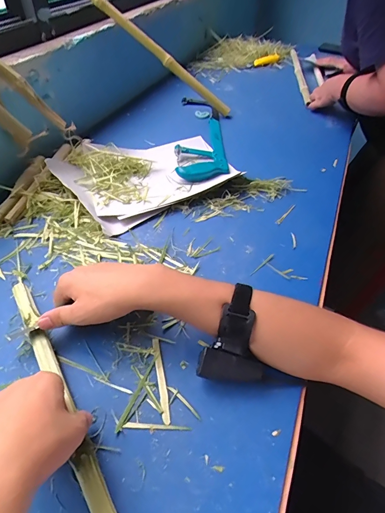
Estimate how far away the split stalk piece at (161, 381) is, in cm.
38.8
